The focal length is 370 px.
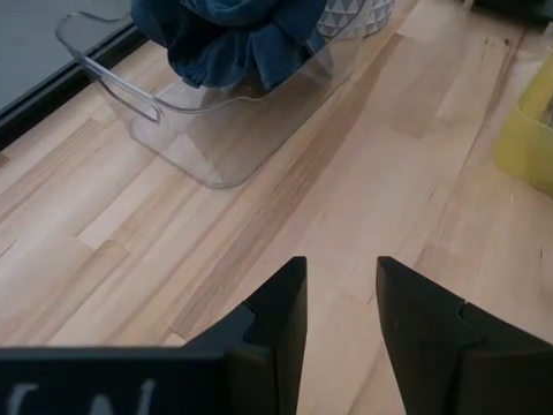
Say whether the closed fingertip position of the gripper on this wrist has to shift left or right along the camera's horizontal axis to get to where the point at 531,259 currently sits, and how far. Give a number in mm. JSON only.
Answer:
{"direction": "right", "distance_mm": 194}

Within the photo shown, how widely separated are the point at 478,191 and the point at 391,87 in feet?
0.510

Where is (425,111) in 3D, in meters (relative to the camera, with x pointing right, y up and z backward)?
(0.160, 0.103, -0.388)

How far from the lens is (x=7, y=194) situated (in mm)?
354

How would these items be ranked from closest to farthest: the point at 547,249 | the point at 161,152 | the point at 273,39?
1. the point at 273,39
2. the point at 547,249
3. the point at 161,152

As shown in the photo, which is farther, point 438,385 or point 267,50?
point 267,50

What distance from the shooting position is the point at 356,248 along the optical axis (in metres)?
0.307

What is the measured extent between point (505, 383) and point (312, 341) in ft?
0.779

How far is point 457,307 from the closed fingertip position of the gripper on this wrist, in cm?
4.2

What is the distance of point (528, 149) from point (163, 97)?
36.4 centimetres

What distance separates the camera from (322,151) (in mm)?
364

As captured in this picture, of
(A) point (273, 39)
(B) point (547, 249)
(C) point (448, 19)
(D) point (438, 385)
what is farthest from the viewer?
(C) point (448, 19)

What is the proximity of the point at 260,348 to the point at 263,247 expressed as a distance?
254 millimetres

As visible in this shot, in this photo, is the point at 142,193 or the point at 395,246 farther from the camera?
the point at 142,193

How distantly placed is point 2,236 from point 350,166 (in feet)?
1.006

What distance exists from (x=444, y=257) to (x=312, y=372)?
142 millimetres

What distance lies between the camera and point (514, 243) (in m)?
0.302

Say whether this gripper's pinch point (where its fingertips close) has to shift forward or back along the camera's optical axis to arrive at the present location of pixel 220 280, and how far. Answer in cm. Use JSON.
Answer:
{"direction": "forward", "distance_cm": 19.2}

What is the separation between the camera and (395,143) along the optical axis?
365mm

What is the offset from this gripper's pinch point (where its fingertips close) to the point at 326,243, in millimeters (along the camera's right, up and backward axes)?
(23, -10, -204)

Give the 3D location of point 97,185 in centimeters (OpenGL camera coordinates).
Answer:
(-16.2, 2.0, -35.4)

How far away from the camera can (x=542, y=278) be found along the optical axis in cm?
28.4

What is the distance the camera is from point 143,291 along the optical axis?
0.299 meters

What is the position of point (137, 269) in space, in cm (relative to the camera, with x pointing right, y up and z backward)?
(-11.0, -4.9, -30.8)

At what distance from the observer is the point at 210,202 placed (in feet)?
1.110

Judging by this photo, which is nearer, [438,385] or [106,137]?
[438,385]

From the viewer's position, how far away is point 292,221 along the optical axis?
324 mm
